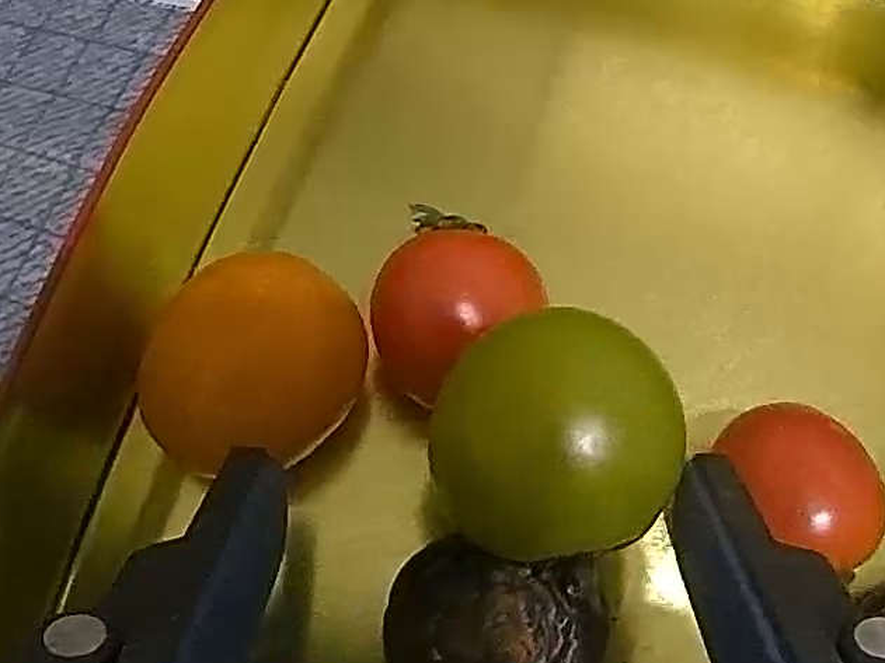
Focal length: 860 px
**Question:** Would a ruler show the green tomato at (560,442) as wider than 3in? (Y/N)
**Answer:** N

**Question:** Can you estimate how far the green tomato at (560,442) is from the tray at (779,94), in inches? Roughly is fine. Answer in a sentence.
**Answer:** The 3D distance between the tray at (779,94) and the green tomato at (560,442) comes to 5in.

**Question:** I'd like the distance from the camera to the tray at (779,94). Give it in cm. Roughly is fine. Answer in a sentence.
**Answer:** In camera coordinates, the tray at (779,94) has a depth of 20cm.

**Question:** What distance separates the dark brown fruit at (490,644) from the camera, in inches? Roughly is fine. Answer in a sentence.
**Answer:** Measured from the camera, the dark brown fruit at (490,644) is 5in away.

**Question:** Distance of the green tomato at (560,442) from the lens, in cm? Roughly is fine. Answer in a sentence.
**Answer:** Along the camera's viewing axis, the green tomato at (560,442) is 10cm out.

